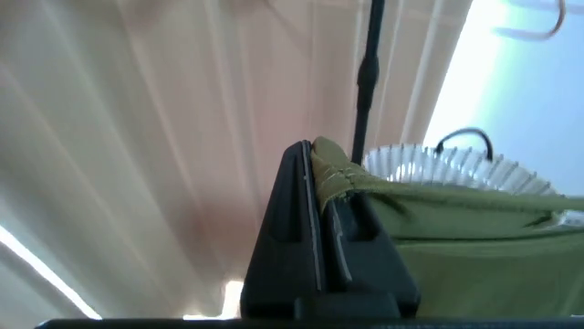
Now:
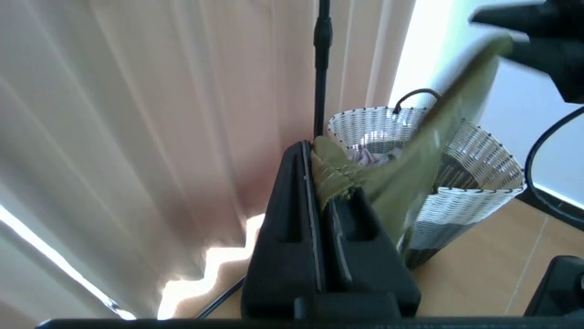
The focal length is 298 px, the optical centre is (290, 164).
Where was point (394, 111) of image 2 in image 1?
[436, 151]
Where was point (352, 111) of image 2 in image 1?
[389, 149]
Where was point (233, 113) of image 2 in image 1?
[263, 146]
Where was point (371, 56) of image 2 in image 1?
[411, 89]
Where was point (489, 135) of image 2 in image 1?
[547, 184]
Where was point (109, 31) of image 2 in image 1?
[145, 64]
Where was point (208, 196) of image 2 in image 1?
[232, 231]
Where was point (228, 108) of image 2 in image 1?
[259, 141]
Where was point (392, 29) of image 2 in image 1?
[434, 63]
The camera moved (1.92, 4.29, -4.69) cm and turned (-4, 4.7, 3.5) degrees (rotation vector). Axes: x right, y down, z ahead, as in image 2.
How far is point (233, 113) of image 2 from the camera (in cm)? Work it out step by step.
Same point in image 1: (263, 146)
Lens distortion: small
Without the rotation = (263, 146) rotated by (4, -4.7, -3.5) degrees = (236, 127)
Shift in y = 127 − 113 = 14 px
Pixels from centre = 127 − 164 = -37 px
Depth = (focal length × move down − pixels from centre × move ahead) ÷ shift = (298 × 4.29 − (-37) × (-4.69)) ÷ 14 = (1278.42 − 173.53) ÷ 14 = 1104.89 ÷ 14 = 78.9 cm
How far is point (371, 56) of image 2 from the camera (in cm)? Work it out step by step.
Same point in image 1: (411, 89)
Lens distortion: small
Without the rotation = (411, 89) rotated by (4, -4.7, -3.5) degrees = (380, 62)
Shift in x = 380 − 371 = 9 px, too small to triangulate
Depth ≈ 114.3 cm
